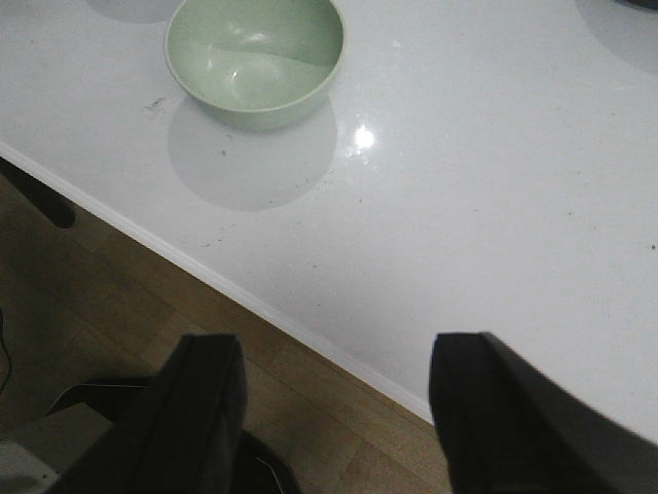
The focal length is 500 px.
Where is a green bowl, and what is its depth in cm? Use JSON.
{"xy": [257, 59], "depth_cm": 44.3}
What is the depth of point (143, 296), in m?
1.17
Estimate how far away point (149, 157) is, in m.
0.40
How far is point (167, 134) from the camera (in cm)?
41.2
